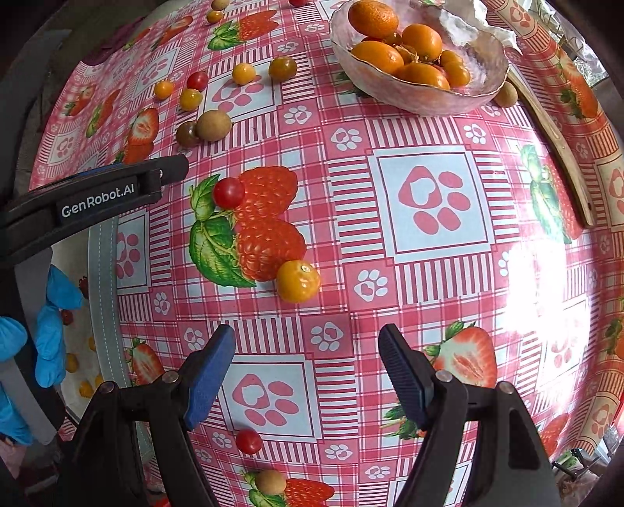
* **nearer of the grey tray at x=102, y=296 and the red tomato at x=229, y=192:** The red tomato.
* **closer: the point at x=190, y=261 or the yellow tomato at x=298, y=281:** The yellow tomato at x=298, y=281.
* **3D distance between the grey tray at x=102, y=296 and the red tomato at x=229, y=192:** 15.7 centimeters.
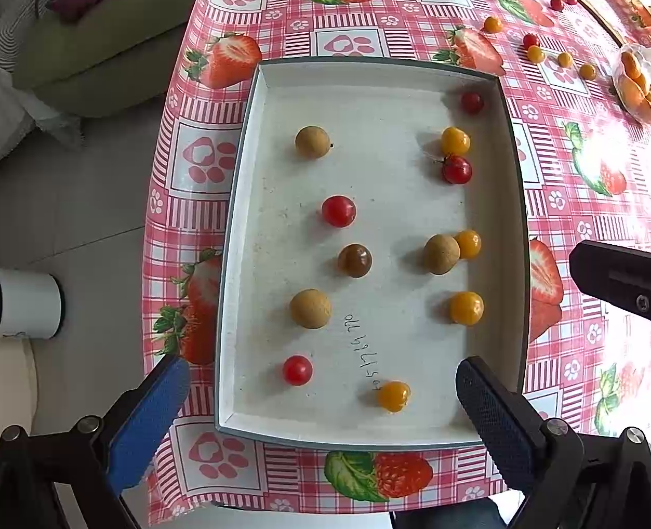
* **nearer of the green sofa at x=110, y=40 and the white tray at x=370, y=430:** The white tray.
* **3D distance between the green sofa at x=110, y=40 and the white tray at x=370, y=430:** 96.0 centimeters.
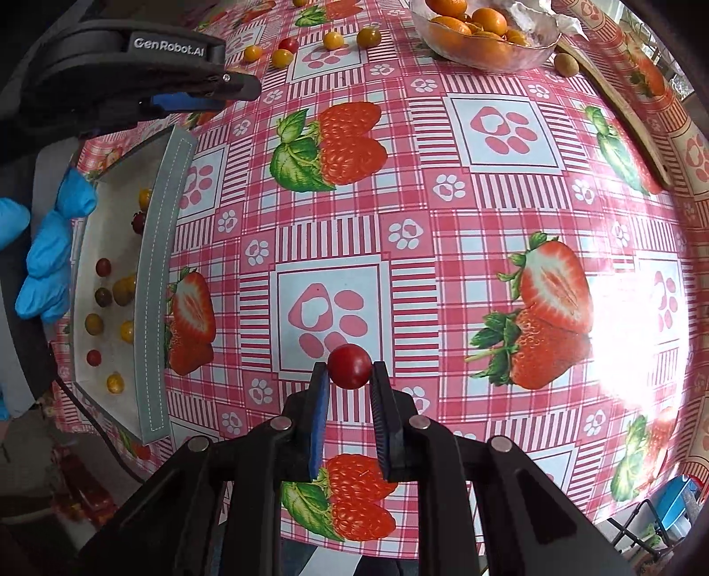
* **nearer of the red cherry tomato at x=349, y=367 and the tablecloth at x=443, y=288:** The red cherry tomato.
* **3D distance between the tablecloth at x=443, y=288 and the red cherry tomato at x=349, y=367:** 7.0 centimeters.
